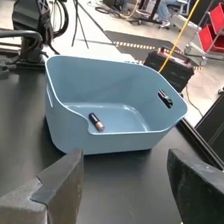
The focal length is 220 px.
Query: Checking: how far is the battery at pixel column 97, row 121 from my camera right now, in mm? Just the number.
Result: 498
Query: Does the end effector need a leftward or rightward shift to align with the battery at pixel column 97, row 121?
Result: left
